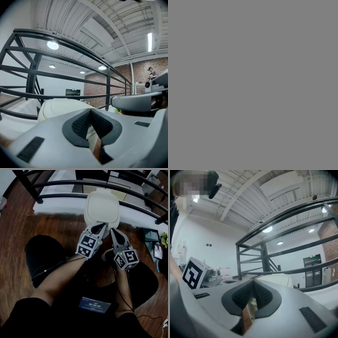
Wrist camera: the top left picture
Which sits further from the lens, point (47, 57) or point (123, 62)?
Answer: point (47, 57)
So which is further, point (120, 85) or point (110, 41)?
Answer: point (120, 85)
So how far away from us is point (121, 84) in this picture? Report lengths in metres. No need to be exact.
Answer: roughly 3.6 meters
How far is point (65, 74) from where the picture was taken? Report lengths in metres. No need to be exact.
Answer: roughly 6.1 meters
Depth estimate for point (59, 81), please. Report lengths in metres. No need to be exact.
Answer: roughly 5.6 meters
Distance between point (47, 57) and point (120, 85) please
Report lengths in metres. No need to be exact.
Answer: roughly 8.0 meters
